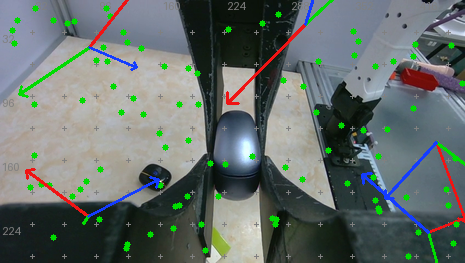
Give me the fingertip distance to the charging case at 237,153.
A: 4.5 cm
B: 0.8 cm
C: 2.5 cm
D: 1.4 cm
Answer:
C
